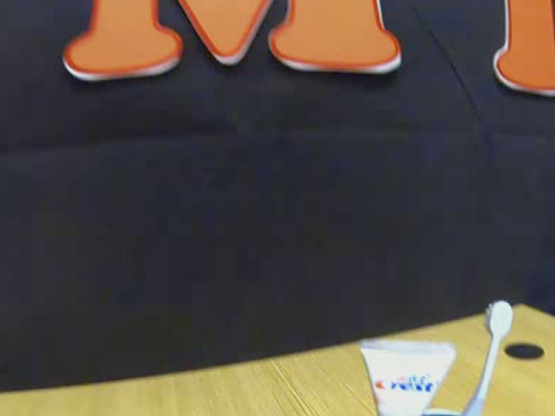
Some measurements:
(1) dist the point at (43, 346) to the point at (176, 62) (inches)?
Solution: 16.7
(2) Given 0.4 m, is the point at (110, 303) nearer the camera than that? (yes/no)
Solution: no
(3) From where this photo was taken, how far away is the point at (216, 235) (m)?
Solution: 0.543
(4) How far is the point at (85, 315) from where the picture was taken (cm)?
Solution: 50.7
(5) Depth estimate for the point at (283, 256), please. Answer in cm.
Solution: 57.4
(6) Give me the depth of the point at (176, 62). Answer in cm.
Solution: 49.7
